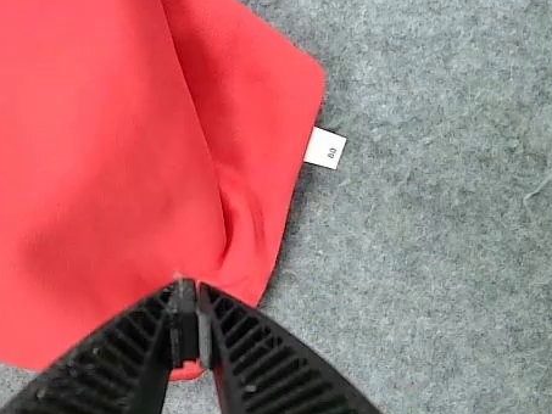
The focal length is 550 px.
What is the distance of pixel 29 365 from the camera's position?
0.200 metres

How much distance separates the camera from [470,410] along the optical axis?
0.279 meters

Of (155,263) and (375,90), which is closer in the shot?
(155,263)

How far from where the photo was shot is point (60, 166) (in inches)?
6.75

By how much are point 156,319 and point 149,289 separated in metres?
0.099

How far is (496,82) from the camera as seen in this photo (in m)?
0.268

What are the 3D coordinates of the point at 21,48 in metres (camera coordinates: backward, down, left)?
(-0.166, -0.050, 0.079)

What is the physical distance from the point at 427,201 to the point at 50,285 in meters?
0.174

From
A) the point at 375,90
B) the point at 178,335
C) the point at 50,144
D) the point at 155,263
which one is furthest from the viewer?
the point at 375,90

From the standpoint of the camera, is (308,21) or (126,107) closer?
(126,107)

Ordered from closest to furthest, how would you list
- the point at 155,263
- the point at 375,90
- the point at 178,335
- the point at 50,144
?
the point at 178,335 < the point at 50,144 < the point at 155,263 < the point at 375,90

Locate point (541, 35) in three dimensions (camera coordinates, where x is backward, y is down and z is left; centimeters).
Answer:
(-26.8, -7.8, -12.0)

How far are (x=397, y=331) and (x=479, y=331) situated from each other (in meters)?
0.038

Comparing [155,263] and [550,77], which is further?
[550,77]

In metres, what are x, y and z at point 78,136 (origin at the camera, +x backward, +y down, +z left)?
(-0.172, -0.022, 0.063)

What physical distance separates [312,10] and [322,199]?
87 mm

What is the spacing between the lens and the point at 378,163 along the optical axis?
0.267 meters

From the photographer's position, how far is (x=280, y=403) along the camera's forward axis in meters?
0.091

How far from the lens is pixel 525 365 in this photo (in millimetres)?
279

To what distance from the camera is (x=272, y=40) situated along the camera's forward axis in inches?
8.59

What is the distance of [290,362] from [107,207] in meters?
0.107

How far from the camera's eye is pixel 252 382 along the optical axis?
0.098 meters

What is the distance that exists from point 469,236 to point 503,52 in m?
0.086
